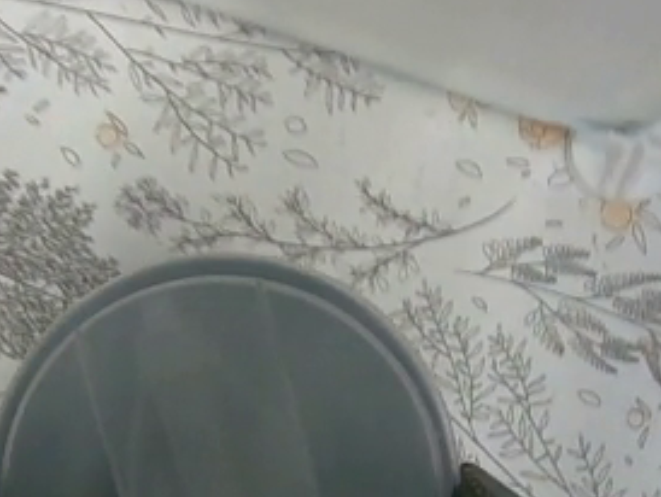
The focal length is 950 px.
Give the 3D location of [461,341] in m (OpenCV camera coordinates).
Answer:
(0.043, 0.031, 0.316)

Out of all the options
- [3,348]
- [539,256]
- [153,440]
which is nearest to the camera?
[153,440]

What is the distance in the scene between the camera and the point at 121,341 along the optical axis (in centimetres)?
12.9

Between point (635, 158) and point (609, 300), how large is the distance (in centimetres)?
4.7

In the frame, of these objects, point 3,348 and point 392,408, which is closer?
point 392,408

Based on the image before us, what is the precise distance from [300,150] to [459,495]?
0.672 ft

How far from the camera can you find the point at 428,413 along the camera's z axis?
13.2 centimetres

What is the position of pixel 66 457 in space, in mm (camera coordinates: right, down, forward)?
(-37, 29, 127)

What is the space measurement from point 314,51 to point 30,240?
11.4cm

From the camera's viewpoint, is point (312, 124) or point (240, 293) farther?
point (312, 124)

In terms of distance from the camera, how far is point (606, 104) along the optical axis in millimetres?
299

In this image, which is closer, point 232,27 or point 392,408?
point 392,408

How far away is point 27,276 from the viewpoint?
1.002 ft

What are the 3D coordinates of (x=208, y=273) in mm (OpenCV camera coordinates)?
(-17, 4, 133)

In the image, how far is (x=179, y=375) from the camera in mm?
129

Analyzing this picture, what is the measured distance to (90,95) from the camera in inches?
12.48

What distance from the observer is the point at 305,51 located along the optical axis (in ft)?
1.072

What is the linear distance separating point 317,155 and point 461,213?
0.169ft

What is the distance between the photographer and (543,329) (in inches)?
12.55

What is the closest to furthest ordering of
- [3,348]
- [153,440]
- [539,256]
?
[153,440]
[3,348]
[539,256]

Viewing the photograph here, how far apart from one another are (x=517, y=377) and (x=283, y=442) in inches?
7.81

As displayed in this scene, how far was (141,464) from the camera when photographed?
0.127 metres

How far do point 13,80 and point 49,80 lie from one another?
0.040 feet
